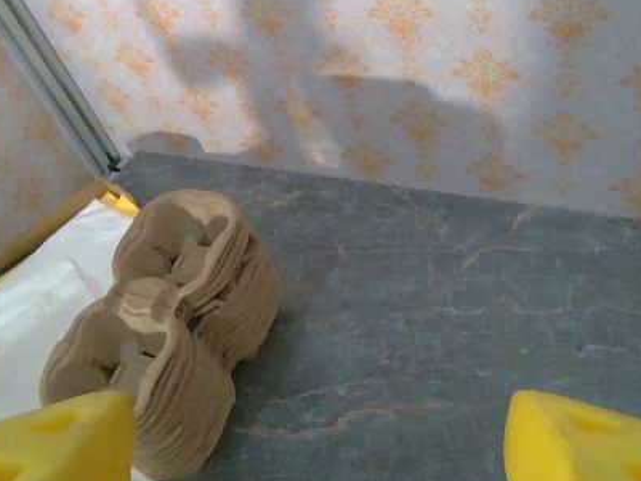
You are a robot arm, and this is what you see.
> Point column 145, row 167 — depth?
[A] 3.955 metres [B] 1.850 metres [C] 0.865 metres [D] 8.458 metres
[C]
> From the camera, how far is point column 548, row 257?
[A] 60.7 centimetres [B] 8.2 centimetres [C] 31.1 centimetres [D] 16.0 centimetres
[A]
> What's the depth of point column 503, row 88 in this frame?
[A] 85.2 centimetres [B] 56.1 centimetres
[B]
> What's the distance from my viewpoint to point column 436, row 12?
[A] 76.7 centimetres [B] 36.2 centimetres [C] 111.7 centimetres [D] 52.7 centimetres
[D]
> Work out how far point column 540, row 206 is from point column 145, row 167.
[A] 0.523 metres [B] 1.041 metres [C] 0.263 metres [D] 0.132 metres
[A]
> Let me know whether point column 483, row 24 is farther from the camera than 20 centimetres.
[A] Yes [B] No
[A]
